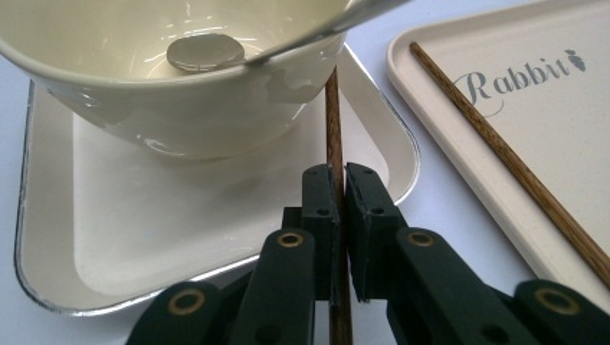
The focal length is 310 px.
[request] Do you have the tray in sight?
[reply] Yep.
[request] Give the pixel coordinates of a cream bowl. (Use unknown if it's out of view.)
[reply] (179, 86)
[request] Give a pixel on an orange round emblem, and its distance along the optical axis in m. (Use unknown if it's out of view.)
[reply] unknown
[request] At which pixel can you see a small square plate, and how far away, in m? (Use unknown if it's out of view.)
[reply] (58, 237), 0.116 m
[request] Estimate the extra distance from the camera to the point at (114, 76) compared with the point at (354, 239). Answer in a sentence.
[reply] Depth-wise, the point at (114, 76) exceeds the point at (354, 239) by 0.052 m.
